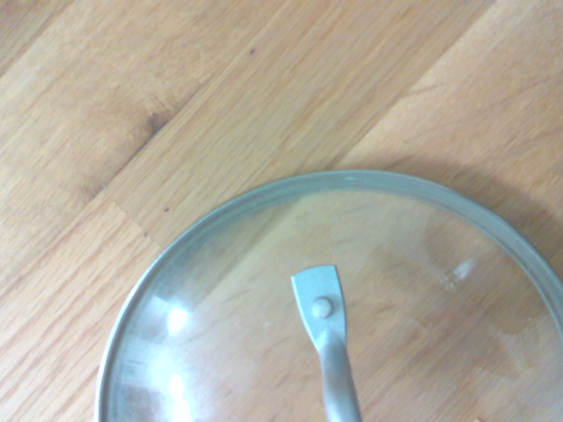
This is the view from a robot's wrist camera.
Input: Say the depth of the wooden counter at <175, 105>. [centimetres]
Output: about 18.2 cm
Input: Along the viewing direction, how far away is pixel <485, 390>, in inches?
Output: about 7.1 in
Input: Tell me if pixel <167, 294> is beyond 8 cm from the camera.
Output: yes
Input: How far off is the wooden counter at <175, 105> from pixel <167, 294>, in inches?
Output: about 2.5 in
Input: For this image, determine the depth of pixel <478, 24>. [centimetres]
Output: about 18.0 cm
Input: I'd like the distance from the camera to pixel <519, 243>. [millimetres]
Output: about 177 mm
